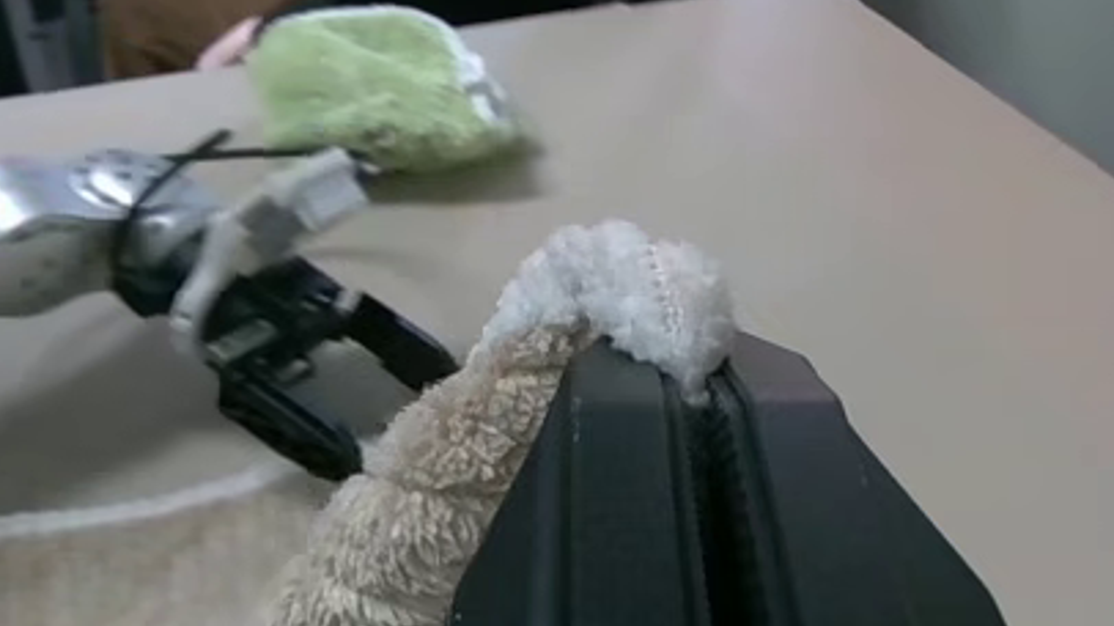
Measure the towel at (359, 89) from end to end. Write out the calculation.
Real size ≈ 14.0 cm
Edges: (256, 89), (498, 89)
Apparent size = 498 - 256 = 242 px
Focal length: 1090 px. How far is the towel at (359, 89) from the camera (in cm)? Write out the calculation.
Distance = focal length * real size / apparent size = 1090 * 14.0 / 242 = 63.1 cm
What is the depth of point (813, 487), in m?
0.071
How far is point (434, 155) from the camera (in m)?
0.621
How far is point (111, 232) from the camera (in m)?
0.439
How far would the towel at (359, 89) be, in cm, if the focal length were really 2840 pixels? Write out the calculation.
Distance = focal length * real size / apparent size = 2840 * 14.0 / 242 = 164.3 cm
